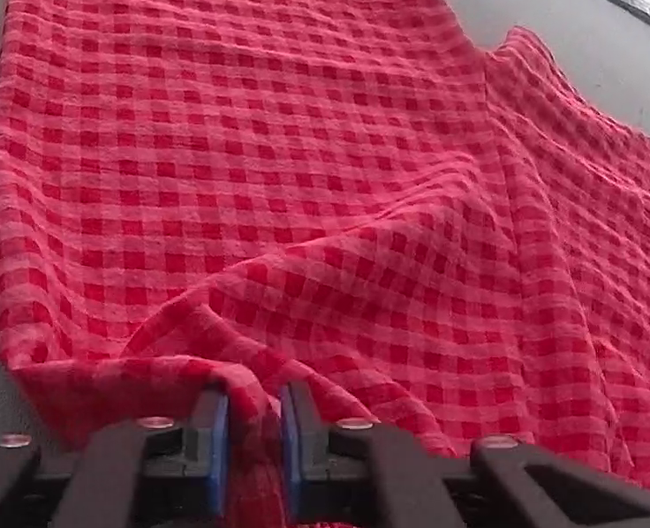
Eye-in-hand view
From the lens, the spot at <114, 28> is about 0.304 m away.
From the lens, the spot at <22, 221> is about 0.214 m away.
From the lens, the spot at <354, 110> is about 0.346 m away.
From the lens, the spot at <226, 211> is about 0.273 m away.
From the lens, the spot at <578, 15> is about 0.589 m away.
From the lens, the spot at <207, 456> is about 0.102 m away.
